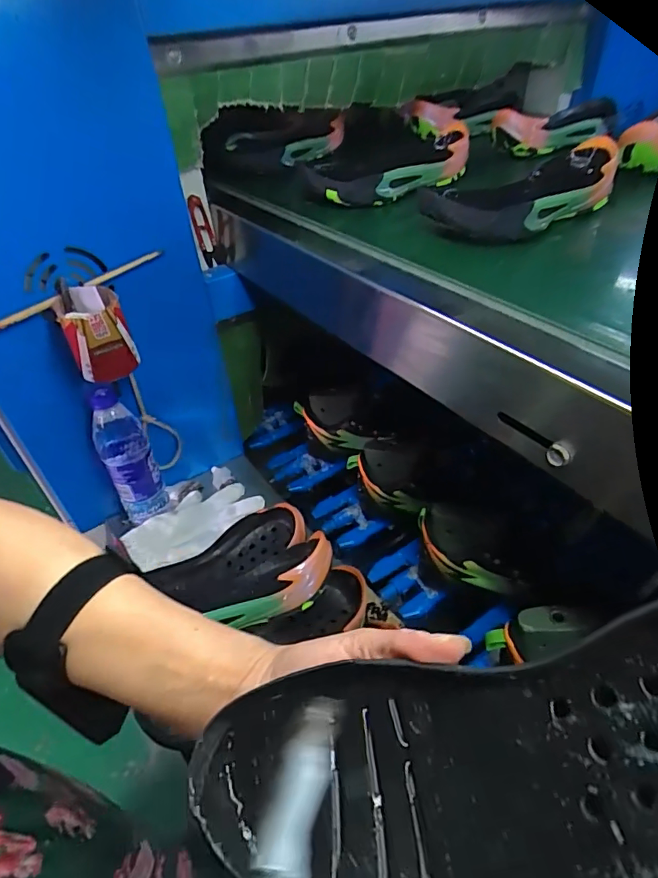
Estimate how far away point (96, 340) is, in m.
0.533
